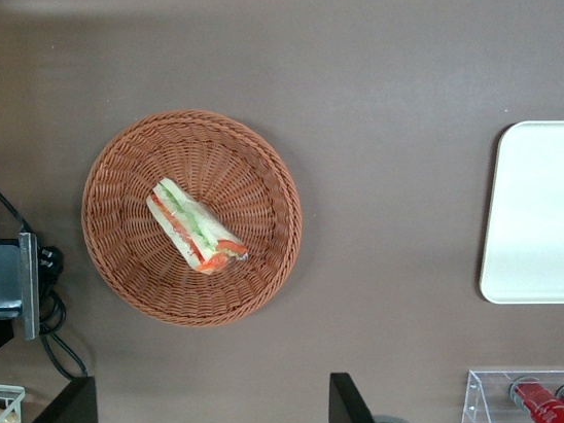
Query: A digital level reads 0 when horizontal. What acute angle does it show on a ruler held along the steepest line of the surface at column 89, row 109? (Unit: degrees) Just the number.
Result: 0
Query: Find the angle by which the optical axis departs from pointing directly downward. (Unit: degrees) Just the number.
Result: 11
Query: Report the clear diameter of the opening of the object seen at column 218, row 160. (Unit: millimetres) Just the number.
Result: 273
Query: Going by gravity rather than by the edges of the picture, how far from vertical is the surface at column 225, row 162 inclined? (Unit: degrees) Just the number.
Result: 84
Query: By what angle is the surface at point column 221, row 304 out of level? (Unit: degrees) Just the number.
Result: 54
